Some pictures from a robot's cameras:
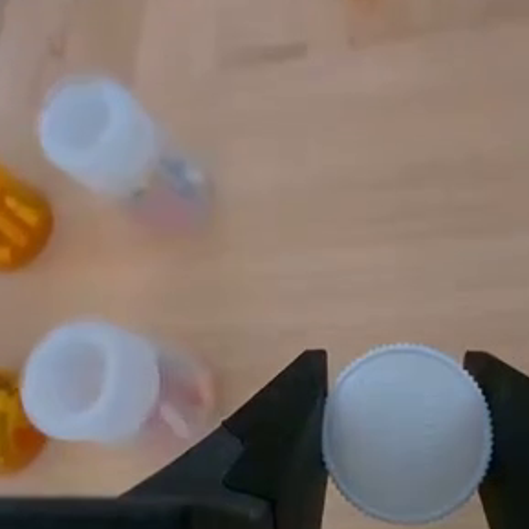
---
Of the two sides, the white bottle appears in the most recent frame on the left.
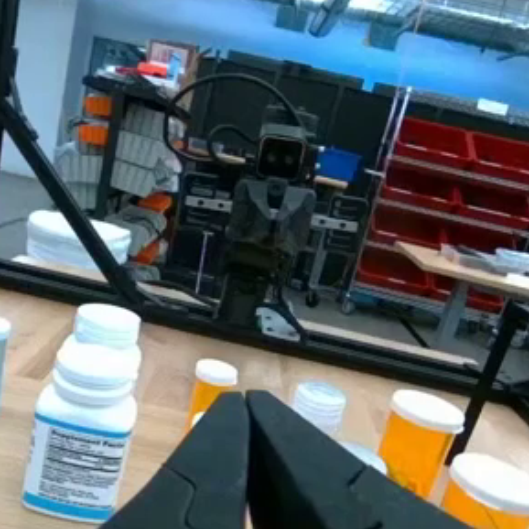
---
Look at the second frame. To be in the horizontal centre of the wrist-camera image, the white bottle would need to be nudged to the right.
